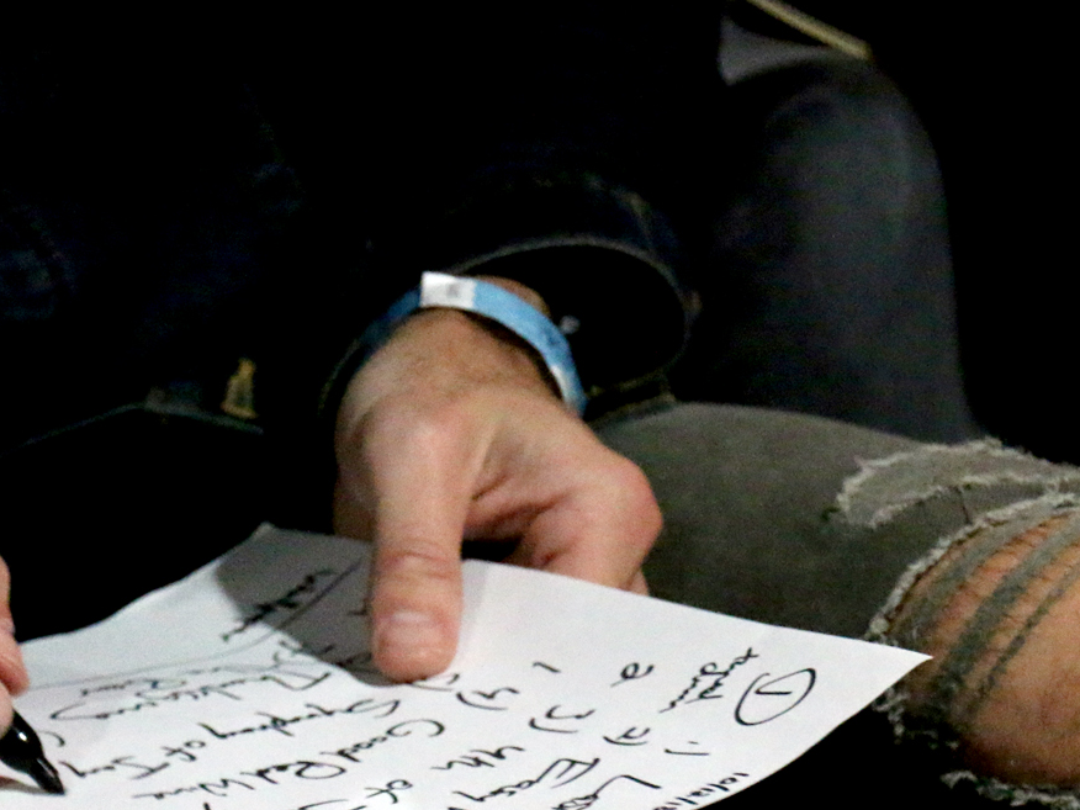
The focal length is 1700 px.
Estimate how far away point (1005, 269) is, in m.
0.65
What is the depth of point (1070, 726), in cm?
36.6
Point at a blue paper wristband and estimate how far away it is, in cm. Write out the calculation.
Position in the image: (493, 312)
Edges: (409, 292), (580, 371)
Size in the image = sqrt((580 - 409)**2 + (371 - 292)**2) = 188 px
Physical size ~ 5.3 cm
Depth = focal length * physical size / size in the image = 1700 * 5.3 / 188 = 47.9 cm
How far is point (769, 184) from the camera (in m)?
0.60
